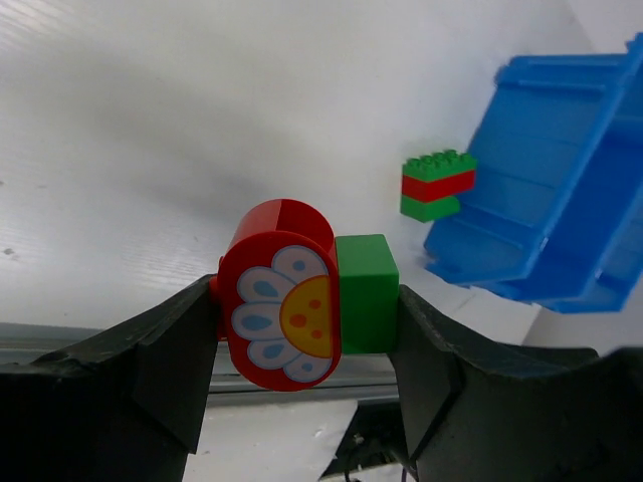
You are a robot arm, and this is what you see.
**Tell me the width of the tiny green plastic brick at (369, 276) in the real world.**
The tiny green plastic brick at (369, 276): about 0.019 m.

**Depth-wise, the tiny green plastic brick at (369, 276) or the blue bin at (546, 231): which comes first?**
The tiny green plastic brick, it seems.

**How much is the distance from the tiny green plastic brick at (369, 276) to the blue bin at (546, 231)?**
~0.251 m

**How long is the tiny green plastic brick at (369, 276) in actual size?**
0.042 m or so.

